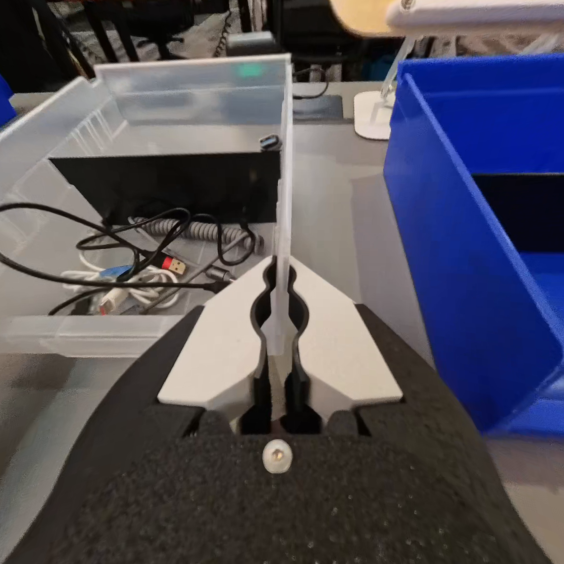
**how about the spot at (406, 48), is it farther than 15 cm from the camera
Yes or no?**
Yes.

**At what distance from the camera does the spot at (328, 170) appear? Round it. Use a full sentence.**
In this image, the depth of the spot at (328, 170) is roughly 32 cm.

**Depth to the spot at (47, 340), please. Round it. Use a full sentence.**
From where the picture was taken, the spot at (47, 340) is about 14 cm away.

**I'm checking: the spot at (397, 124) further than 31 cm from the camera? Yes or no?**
No.

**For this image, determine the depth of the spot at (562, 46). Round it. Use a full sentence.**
The spot at (562, 46) is at a depth of 257 cm.

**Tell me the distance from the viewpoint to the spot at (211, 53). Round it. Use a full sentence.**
From the viewpoint of this photo, the spot at (211, 53) is 298 cm away.

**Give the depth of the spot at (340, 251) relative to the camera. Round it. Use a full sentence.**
Judging by eye, the spot at (340, 251) is 24 cm from the camera.

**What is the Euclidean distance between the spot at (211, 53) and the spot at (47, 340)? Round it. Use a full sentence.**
The Euclidean distance from the spot at (211, 53) to the spot at (47, 340) measures 400 cm.

